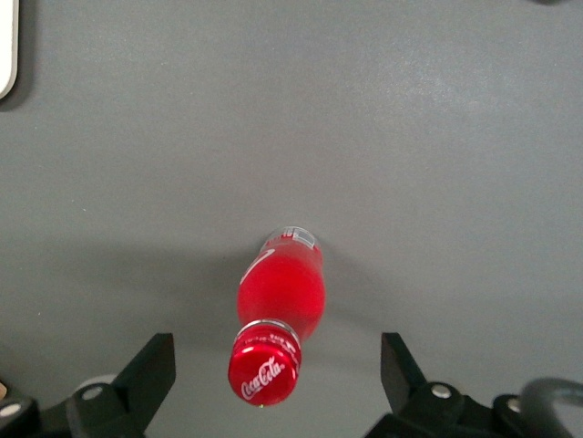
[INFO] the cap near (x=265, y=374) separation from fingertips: 1.2 inches
